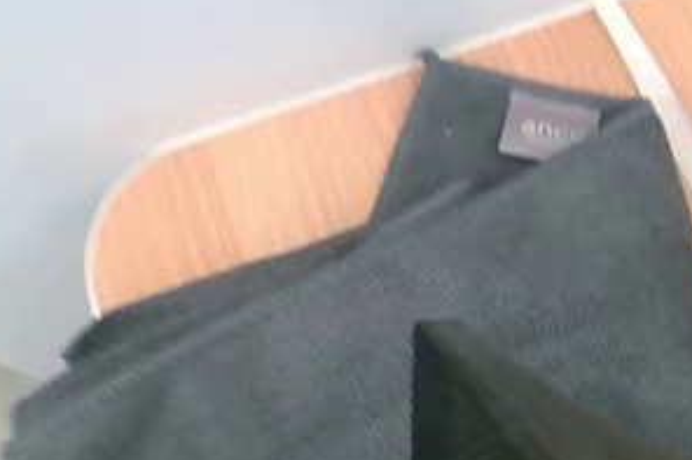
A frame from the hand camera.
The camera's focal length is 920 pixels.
Q: At what distance from the camera does the small grey label appear? Answer in inches. A rough figure will do.
A: 14 in
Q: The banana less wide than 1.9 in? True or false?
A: I can't find the banana in this picture.
